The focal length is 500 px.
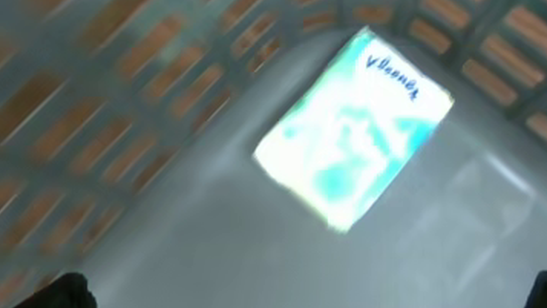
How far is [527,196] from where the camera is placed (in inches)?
8.89

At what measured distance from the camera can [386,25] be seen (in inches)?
9.01

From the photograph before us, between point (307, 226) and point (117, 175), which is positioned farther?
point (307, 226)

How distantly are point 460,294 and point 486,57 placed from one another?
0.10 metres

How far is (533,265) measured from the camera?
0.22 metres

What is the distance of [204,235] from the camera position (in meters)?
0.24

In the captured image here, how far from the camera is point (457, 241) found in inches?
8.95

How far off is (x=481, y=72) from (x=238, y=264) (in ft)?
0.46

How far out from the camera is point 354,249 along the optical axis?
23.2cm

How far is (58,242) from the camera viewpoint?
20.2cm

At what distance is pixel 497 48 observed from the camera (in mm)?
192

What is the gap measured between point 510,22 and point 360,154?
0.249ft

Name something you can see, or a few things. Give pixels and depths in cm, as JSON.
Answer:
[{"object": "pale blue-and-white tissue packet", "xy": [354, 131], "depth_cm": 21.0}]

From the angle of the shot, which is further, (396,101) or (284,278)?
(284,278)

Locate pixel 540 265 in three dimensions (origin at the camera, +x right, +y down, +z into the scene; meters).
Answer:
(0.119, 0.050, 0.222)

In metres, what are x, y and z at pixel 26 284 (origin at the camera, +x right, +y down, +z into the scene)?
(-0.101, 0.053, 0.207)

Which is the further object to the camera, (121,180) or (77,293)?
(121,180)

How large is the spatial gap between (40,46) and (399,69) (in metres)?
0.15
